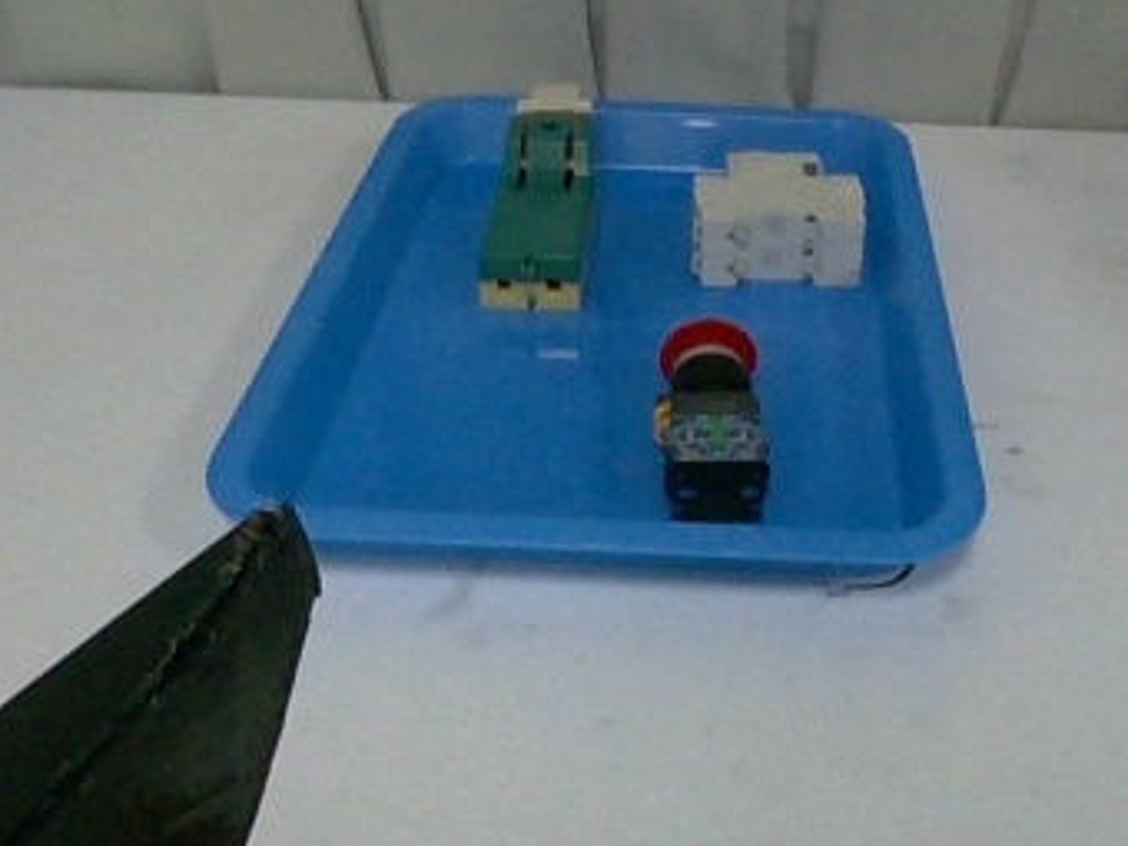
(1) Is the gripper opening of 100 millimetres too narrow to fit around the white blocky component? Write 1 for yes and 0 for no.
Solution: 0
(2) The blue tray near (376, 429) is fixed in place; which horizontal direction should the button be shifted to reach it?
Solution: left
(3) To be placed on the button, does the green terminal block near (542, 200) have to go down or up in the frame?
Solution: down
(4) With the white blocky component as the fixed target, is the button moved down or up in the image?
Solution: up
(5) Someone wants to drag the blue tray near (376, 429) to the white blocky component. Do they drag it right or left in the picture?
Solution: right
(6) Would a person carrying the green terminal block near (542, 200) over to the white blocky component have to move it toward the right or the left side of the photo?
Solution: right
